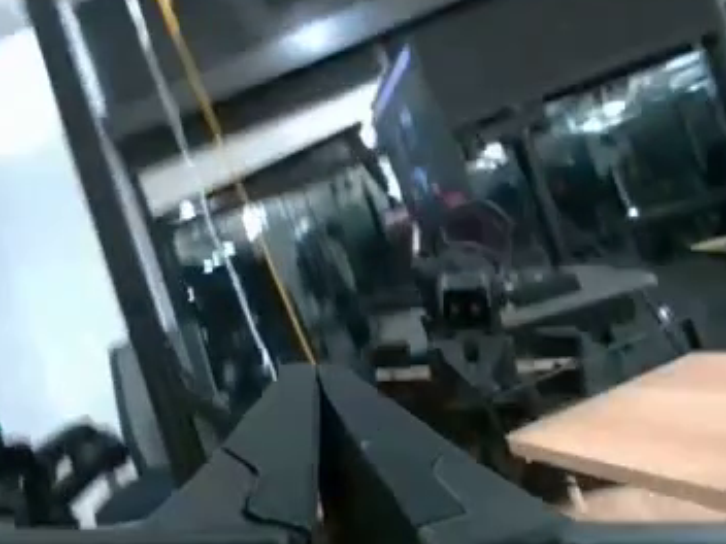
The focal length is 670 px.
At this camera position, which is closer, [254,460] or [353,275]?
[254,460]

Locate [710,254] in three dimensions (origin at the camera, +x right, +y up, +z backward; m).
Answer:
(1.279, 0.065, -2.721)

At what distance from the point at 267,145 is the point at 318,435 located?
3921 millimetres

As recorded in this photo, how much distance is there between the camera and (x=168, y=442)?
783 millimetres

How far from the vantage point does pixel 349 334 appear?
3865 mm

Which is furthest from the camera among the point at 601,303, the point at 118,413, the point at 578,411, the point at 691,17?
the point at 691,17

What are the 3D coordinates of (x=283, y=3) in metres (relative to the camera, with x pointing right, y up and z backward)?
(-0.466, 1.554, -3.830)

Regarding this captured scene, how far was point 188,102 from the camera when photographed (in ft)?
12.708

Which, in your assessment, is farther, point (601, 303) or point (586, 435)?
point (601, 303)

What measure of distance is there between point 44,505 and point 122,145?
3487mm

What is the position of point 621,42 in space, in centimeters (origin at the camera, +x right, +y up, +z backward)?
(134.4, 121.7, -377.8)

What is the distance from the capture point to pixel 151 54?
152.01 inches

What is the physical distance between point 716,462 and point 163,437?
58.8 centimetres

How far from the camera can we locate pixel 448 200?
118.9 cm

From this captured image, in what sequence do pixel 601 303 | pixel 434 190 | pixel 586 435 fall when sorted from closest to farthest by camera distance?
1. pixel 586 435
2. pixel 601 303
3. pixel 434 190

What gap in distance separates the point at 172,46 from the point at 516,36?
77.33 inches

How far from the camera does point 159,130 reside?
3907 millimetres

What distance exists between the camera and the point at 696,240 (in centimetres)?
372.5

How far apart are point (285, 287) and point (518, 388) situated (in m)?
3.361

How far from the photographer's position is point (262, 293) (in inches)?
153.53

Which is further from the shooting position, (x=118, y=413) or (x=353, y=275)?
(x=353, y=275)

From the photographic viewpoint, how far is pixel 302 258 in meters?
3.895

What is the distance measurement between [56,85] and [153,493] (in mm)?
2065
